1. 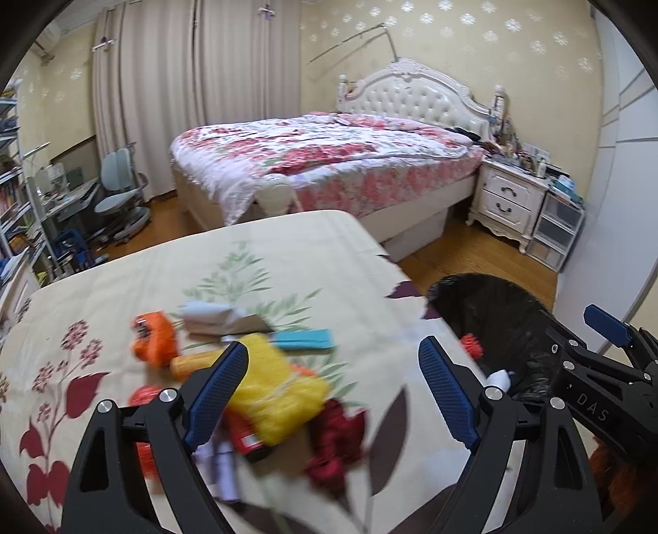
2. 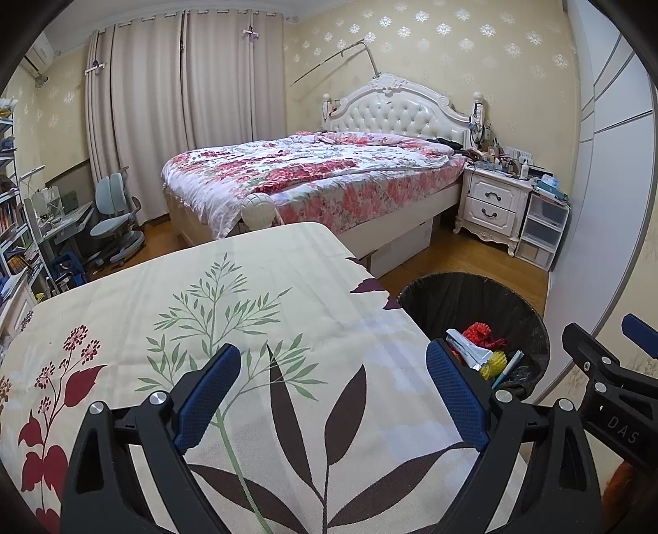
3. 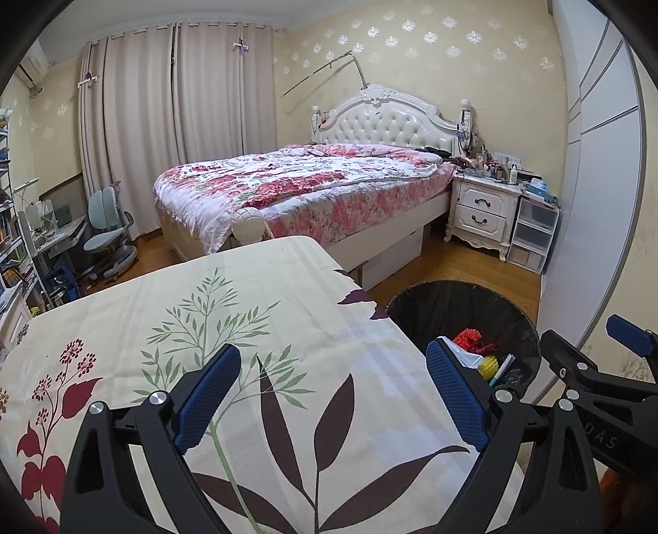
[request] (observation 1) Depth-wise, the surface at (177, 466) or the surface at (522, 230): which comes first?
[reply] the surface at (177, 466)
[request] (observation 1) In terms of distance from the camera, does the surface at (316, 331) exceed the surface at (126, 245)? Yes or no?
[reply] no
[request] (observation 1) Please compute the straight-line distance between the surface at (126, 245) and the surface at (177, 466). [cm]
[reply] 230.1 cm
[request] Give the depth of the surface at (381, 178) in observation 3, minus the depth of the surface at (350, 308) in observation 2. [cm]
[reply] 81.2 cm
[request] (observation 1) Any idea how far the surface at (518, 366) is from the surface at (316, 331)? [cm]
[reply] 38.1 cm
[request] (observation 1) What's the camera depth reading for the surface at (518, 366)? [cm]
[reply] 33.4 cm
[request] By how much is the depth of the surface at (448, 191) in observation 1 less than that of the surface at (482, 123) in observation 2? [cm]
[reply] 20.6 cm
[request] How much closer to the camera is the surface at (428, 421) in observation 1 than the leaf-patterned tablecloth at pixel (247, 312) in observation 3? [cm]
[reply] 13.0 cm
